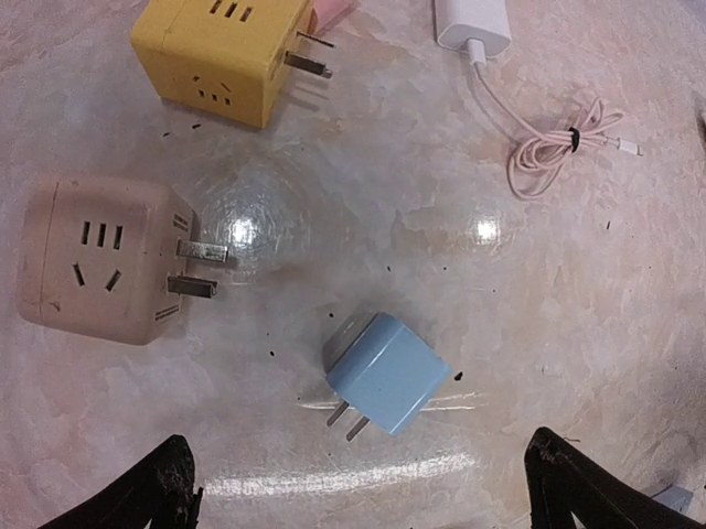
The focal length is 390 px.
For the yellow cube adapter at <214, 55> to come late in a sideways sweep across the picture, which side should the sweep start on, right or left?
=> right
Would it be a mistake to describe the beige cube adapter at <108, 248> as being to the left of the yellow cube adapter at <214, 55> in this photo?
=> no
Suppose you stand behind the camera facing the same way. Which shoulder, right or left, is the beige cube adapter at <108, 248> farther from?
=> right
